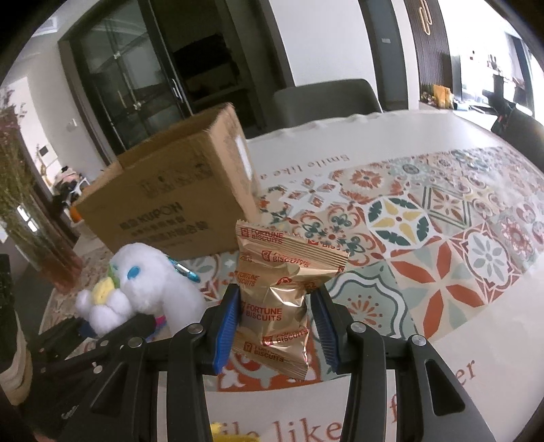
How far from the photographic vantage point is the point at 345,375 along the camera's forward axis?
134 mm

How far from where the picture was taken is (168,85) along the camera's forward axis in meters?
1.04

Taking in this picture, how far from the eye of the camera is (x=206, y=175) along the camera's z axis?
181 millimetres

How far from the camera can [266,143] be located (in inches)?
19.82

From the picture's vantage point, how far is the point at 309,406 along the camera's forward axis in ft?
0.40

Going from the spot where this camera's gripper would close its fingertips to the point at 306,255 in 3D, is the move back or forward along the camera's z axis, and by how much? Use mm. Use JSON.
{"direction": "back", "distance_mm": 22}

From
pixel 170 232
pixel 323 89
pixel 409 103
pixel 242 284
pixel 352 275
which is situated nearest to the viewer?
pixel 242 284

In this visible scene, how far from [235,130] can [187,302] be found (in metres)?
0.21

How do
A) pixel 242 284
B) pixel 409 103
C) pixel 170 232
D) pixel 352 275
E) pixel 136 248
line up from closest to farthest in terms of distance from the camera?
pixel 242 284 < pixel 136 248 < pixel 352 275 < pixel 170 232 < pixel 409 103

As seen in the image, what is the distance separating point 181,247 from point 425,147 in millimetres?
490

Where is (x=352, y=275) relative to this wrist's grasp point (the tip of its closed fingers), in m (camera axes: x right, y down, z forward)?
(0.076, 0.005, 0.069)

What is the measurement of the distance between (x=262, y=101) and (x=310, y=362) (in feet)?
5.37

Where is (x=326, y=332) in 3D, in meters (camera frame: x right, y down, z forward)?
(0.023, 0.043, 0.084)

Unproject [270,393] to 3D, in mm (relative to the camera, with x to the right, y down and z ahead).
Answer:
(-3, 133, 138)

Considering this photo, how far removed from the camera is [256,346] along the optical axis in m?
0.10

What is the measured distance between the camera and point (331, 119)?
0.53m

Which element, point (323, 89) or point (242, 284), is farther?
point (323, 89)

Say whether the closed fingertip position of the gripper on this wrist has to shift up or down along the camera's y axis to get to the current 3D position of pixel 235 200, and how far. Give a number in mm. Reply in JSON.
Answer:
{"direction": "up", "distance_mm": 70}

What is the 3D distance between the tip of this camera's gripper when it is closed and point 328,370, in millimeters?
87

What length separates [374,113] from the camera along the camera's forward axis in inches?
20.35

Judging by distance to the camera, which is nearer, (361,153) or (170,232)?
(170,232)

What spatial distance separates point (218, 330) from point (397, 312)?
6.27 inches

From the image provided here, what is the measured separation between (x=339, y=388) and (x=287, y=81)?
1.44 m

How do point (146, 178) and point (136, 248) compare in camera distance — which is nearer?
point (136, 248)

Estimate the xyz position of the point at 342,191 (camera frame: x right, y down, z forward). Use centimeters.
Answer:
(9.9, -6.2, 29.1)

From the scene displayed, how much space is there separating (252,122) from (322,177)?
2.95m

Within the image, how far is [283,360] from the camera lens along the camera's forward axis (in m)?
0.10
